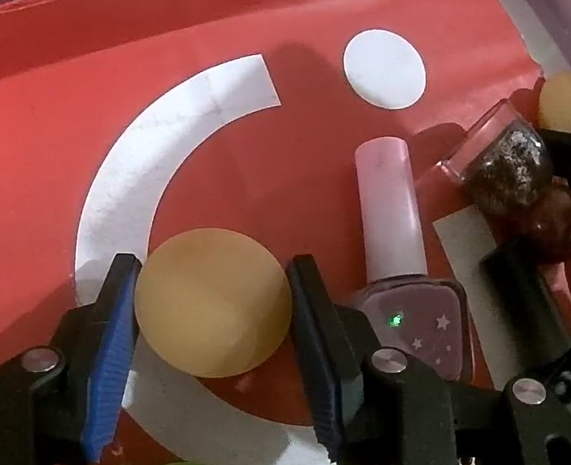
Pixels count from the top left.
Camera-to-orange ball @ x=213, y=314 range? It's 11 centimeters away.
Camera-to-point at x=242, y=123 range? It's 14 centimeters away.
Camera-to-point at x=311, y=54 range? It's 16 centimeters away.
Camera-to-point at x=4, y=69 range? It's 12 centimeters away.
